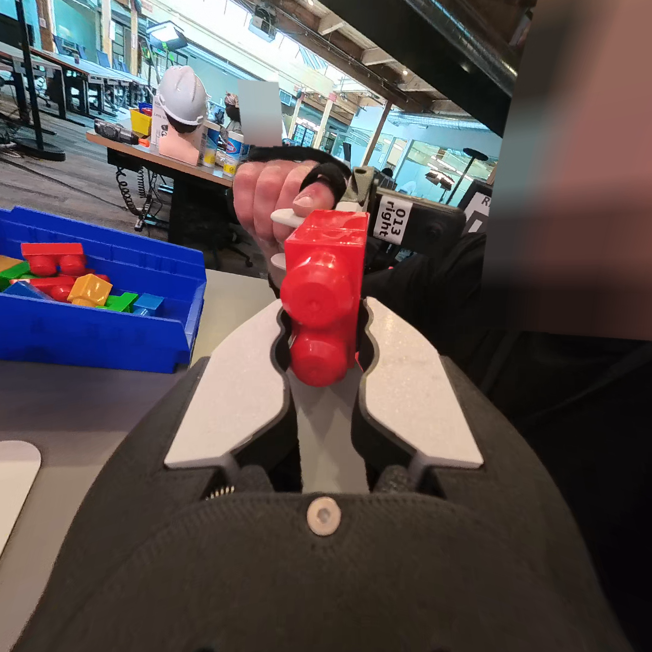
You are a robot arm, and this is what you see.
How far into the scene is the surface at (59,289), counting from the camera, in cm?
39

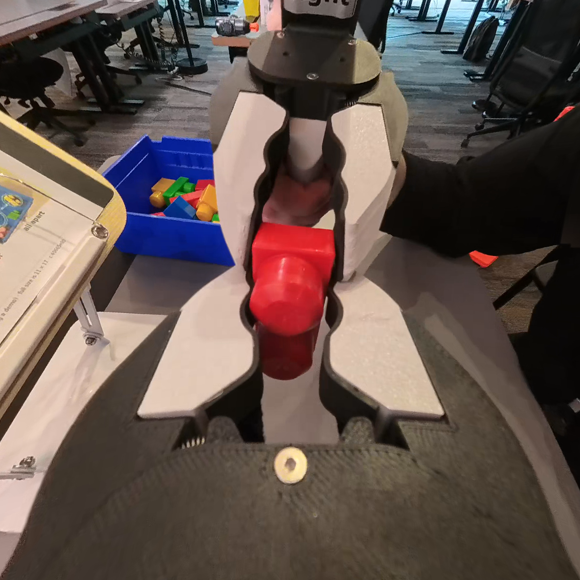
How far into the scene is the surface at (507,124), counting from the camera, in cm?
222

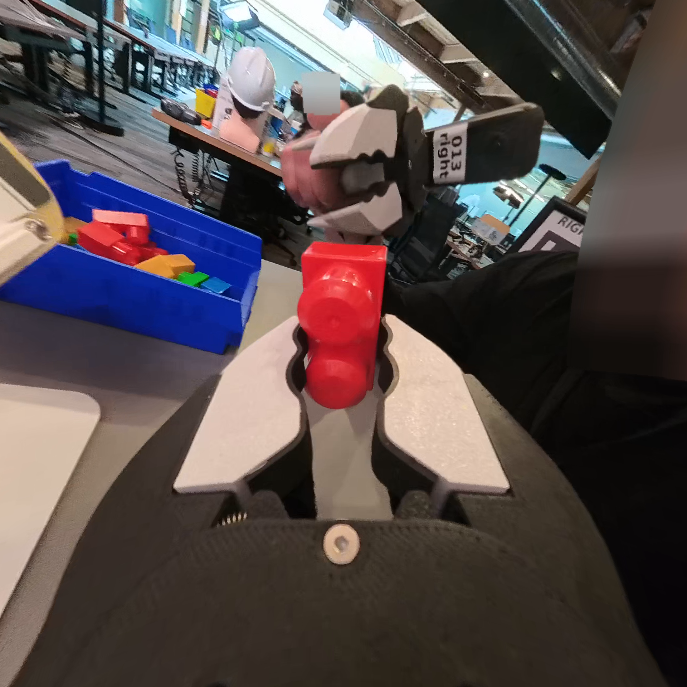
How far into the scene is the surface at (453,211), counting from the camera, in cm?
245

